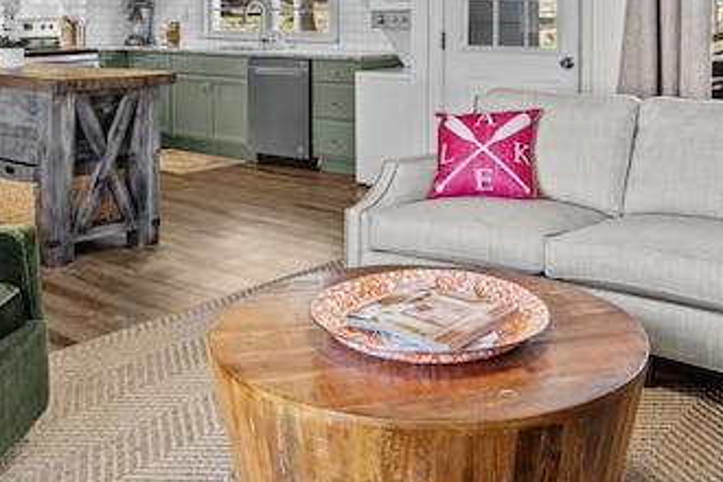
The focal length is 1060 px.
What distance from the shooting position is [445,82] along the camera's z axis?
6.34m

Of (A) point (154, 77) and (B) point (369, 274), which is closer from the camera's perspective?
(B) point (369, 274)

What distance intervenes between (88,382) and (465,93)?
11.3 ft

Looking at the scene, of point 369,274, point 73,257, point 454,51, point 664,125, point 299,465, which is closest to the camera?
point 299,465

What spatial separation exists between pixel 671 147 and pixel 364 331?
6.71ft

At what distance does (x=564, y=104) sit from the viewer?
14.2ft

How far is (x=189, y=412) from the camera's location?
10.4ft

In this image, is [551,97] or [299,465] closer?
[299,465]

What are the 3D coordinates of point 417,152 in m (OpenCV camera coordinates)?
(0.35, -0.56, 6.67)

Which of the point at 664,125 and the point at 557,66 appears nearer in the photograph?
the point at 664,125

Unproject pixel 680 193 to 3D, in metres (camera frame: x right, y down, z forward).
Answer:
(1.18, -0.17, 3.89)

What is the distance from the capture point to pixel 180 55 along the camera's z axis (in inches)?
359

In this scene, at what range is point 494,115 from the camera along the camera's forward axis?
433 cm

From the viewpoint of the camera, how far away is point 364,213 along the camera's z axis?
162 inches

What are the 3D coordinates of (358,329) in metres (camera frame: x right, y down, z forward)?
(-0.01, 0.20, 2.38)

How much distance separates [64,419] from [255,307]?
83 cm

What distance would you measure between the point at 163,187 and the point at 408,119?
1823 mm

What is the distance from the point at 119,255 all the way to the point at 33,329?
251cm

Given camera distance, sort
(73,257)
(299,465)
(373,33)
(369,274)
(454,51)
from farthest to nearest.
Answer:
(373,33) → (454,51) → (73,257) → (369,274) → (299,465)

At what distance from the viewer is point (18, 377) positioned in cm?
269

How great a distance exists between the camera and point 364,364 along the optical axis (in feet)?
7.35

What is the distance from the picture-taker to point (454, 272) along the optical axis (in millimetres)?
2774

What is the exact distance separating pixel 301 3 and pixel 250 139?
1335mm
